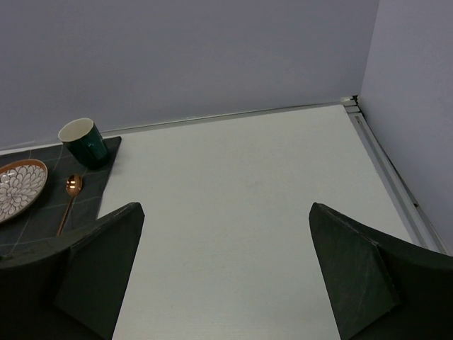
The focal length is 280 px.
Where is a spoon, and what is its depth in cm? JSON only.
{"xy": [74, 183], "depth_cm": 66.2}
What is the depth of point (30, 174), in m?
0.717
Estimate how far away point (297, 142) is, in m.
0.655
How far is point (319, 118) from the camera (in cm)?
69.9
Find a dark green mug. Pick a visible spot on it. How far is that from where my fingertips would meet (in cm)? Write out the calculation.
Where the fingertips would meet: at (224, 208), depth: about 14.9 cm
Dark green mug: at (81, 136), depth: about 63.0 cm
Ahead = object depth - fingertip depth = 63.0 - 14.9 = 48.1 cm
Right of the fingertips: about -32.5 cm
Down from the fingertips: about -9.5 cm
Total distance = sqrt(ahead^2 + right^2 + down^2) = sqrt(48.1^2 + (-32.5)^2 + (-9.5)^2) = 58.8 cm
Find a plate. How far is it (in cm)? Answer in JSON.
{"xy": [23, 177], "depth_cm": 71.6}
